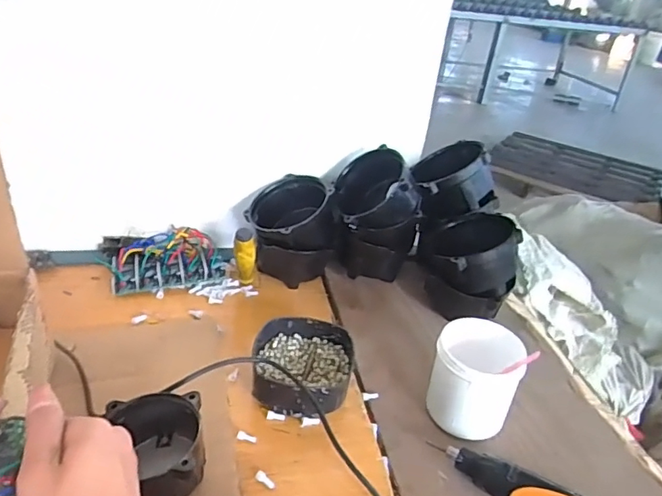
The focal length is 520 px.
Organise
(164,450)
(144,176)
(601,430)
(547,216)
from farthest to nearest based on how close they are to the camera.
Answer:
(547,216) > (144,176) > (601,430) > (164,450)

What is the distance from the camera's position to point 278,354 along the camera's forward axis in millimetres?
651

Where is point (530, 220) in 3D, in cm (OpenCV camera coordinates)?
(75.5, -10.3, 198.0)

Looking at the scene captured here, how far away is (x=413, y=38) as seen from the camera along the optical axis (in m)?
0.823

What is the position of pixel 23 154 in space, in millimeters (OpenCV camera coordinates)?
(-464, -141, 790)

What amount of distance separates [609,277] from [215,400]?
129.6cm

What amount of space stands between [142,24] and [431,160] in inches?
20.13

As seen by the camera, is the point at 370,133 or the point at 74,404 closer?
the point at 74,404

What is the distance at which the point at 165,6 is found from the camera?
30.94 inches

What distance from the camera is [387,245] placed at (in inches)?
31.28

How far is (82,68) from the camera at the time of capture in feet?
2.557

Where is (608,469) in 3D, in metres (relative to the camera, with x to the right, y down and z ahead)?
(0.311, 0.248, 0.587)

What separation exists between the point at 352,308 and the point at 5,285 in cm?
45.4

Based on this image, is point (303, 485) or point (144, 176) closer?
point (303, 485)

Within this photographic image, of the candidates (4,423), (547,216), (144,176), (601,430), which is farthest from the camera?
(547,216)

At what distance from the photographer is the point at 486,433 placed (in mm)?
601

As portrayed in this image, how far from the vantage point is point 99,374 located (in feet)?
2.055

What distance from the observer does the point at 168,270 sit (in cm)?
79.4

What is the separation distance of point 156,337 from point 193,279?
4.78 inches

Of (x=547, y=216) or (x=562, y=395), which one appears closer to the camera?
(x=562, y=395)

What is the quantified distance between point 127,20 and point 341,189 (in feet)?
1.331

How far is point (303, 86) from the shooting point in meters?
0.869

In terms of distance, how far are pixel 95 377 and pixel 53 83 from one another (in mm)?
445
